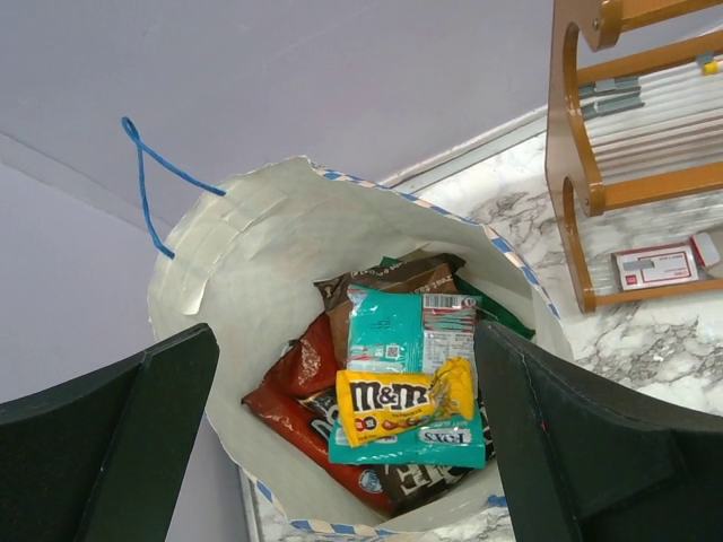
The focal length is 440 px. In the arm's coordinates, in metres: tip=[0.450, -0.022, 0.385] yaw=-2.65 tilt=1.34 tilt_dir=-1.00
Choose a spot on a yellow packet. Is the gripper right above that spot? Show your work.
Yellow packet: at (407, 401)
Spot straight below the gripper: (453, 427)
Gap right in the image ≈ -0.033 m
Gap up in the image ≈ 0.020 m
Image right, in the arm's axes = (cos(yaw), sin(yaw)) = (cos(-2.65), sin(-2.65)) = (-0.882, -0.472)
Image up, in the arm's axes = (-sin(yaw), cos(yaw)) = (0.472, -0.882)
Move = gap right × image right + gap up × image up = -0.033 × (-0.882, -0.472) + 0.020 × (0.472, -0.882) = (0.039, -0.002) m
New position = tip + move = (0.450, -0.022) + (0.039, -0.002) = (0.489, -0.024) m
Distance to move = √(0.039² + (-0.002)²) = 0.039 m
Lined up (within 0.02 m)? 0.039 ≥ 0.02, so no
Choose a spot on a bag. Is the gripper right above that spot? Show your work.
Bag: at (282, 192)
Spot straight below the gripper: (453, 427)
Gap right in the image ≈ -0.113 m
Gap up in the image ≈ 0.184 m
Image right, in the arm's axes = (cos(yaw), sin(yaw)) = (cos(-2.65), sin(-2.65)) = (-0.882, -0.472)
Image up, in the arm's axes = (-sin(yaw), cos(yaw)) = (0.472, -0.882)
Move = gap right × image right + gap up × image up = -0.113 × (-0.882, -0.472) + 0.184 × (0.472, -0.882) = (0.187, -0.109) m
New position = tip + move = (0.450, -0.022) + (0.187, -0.109) = (0.637, -0.131) m
Distance to move = √(0.187² + (-0.109)²) = 0.216 m
Lined up (within 0.02 m)? 0.216 ≥ 0.02, so no
